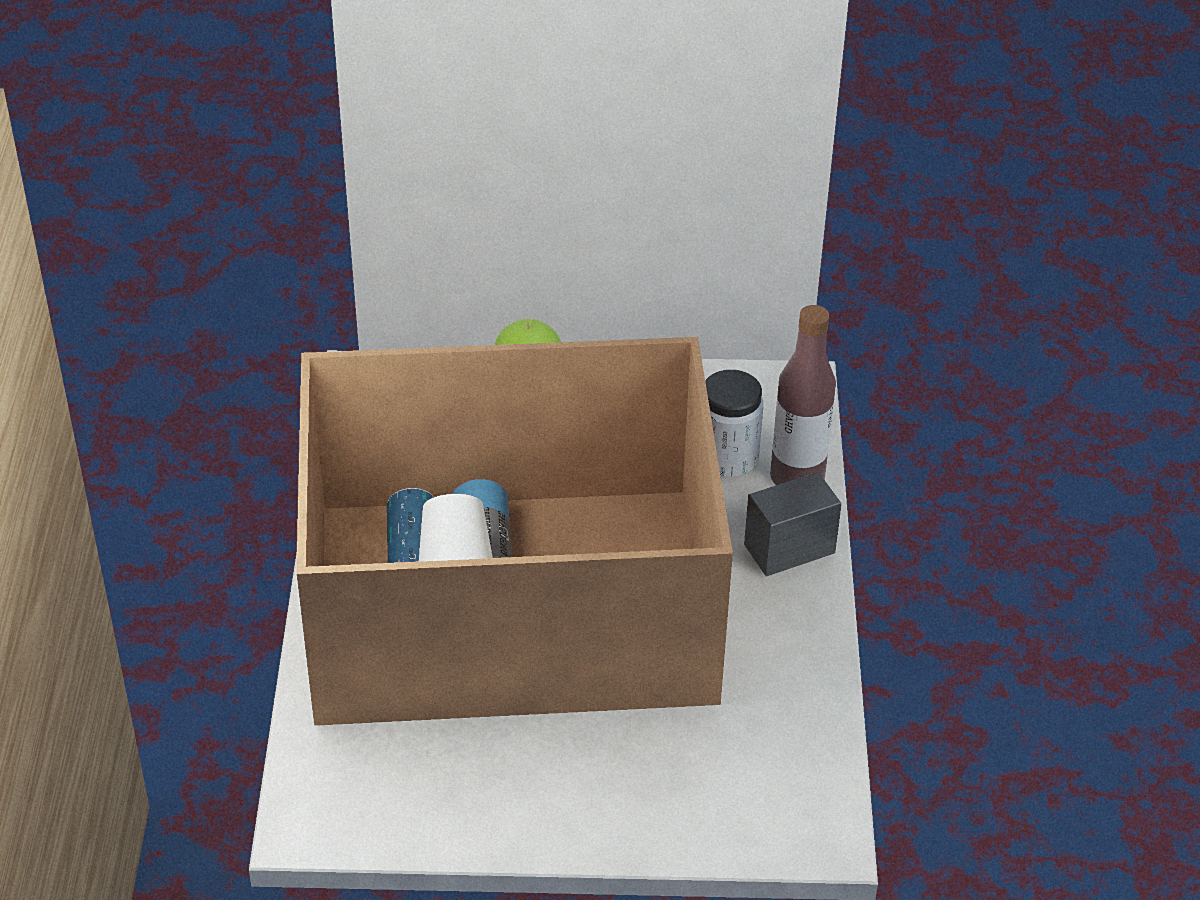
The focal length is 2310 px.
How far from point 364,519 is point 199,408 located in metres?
1.482

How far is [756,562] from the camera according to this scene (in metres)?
2.421

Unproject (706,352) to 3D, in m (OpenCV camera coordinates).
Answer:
(0.142, -0.130, 3.078)

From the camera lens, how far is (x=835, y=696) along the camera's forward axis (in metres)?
2.296

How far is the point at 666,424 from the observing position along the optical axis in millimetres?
2417

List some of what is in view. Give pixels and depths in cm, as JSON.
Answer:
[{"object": "bottle", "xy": [804, 403], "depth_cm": 240.1}, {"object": "block", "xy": [792, 523], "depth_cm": 236.6}]

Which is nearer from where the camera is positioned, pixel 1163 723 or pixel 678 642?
pixel 678 642

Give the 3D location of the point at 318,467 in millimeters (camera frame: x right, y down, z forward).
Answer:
(-290, 18, 2384)

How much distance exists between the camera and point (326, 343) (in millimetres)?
3989

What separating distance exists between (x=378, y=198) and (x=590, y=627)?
905 millimetres

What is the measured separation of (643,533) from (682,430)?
0.387ft

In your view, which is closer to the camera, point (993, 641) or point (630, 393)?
point (630, 393)

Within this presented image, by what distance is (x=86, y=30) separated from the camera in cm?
464.6

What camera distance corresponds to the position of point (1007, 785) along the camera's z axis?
10.938 ft

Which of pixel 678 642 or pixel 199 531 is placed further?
pixel 199 531

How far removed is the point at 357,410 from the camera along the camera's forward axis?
2369mm

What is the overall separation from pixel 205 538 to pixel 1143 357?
1.626m

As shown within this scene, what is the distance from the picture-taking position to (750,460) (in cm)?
249.9
